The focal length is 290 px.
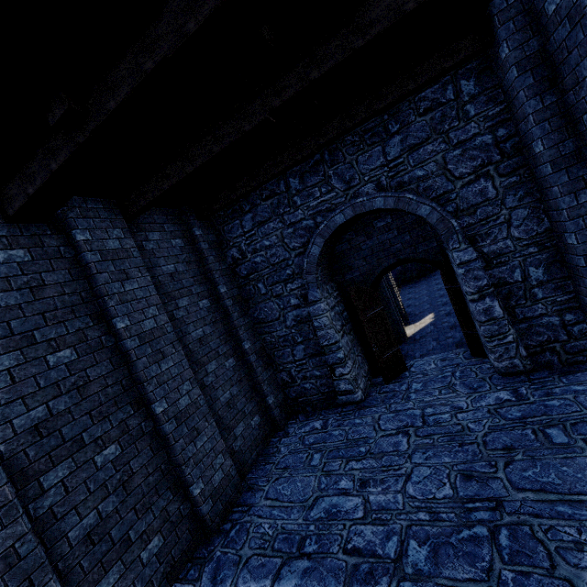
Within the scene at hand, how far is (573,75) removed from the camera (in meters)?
3.76

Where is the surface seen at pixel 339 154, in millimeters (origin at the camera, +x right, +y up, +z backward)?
(960, 2879, -6082)

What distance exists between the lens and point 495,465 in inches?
159

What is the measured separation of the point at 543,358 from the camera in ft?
18.0

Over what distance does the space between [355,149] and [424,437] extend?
559cm

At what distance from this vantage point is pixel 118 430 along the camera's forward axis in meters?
4.33

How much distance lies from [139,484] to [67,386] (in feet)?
5.86

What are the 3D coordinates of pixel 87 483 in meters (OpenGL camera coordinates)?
(-2.67, -2.47, -3.80)

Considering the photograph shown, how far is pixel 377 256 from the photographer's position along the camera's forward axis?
7.46 metres

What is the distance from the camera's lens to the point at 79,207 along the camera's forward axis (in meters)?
4.73

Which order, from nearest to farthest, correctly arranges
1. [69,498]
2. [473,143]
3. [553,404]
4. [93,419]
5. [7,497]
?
1. [7,497]
2. [69,498]
3. [93,419]
4. [553,404]
5. [473,143]

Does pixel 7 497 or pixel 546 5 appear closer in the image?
pixel 7 497

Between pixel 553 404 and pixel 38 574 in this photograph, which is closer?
pixel 38 574

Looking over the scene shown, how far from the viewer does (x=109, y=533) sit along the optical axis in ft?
12.6

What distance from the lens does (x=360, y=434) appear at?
233 inches

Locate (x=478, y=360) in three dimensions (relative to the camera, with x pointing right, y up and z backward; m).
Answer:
(4.28, -1.56, -6.80)

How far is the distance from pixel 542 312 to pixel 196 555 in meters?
7.18

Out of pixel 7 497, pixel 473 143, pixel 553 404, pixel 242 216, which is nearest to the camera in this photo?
pixel 7 497

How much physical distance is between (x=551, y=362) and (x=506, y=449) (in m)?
2.35

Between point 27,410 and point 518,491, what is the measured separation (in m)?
6.03

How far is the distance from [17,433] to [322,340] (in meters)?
5.22

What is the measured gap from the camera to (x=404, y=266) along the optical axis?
1992cm

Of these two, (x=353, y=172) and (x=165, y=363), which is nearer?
(x=165, y=363)
